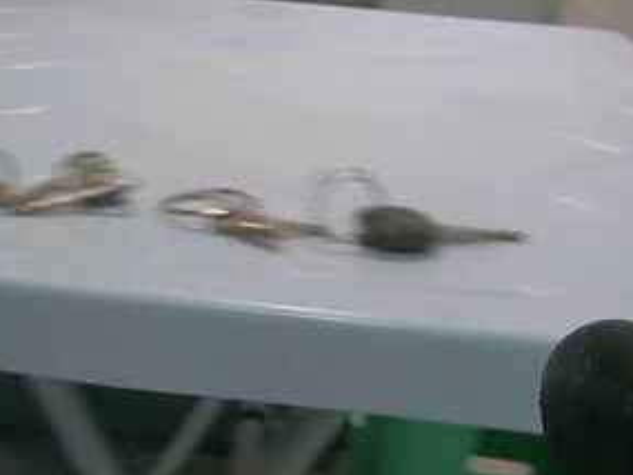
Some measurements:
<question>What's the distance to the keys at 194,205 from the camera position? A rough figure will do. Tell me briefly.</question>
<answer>About 17 inches.</answer>
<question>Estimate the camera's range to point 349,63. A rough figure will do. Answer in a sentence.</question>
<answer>The camera is 30 inches from point 349,63.</answer>
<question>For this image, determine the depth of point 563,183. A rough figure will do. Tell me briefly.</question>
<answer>Depth: 20 inches.</answer>
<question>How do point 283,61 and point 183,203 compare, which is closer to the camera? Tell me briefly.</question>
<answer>Closer: point 183,203</answer>
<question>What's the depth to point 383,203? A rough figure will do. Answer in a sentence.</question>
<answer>It's roughly 18 inches from the lens.</answer>
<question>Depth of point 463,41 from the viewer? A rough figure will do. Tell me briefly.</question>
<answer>35 inches from the camera.</answer>
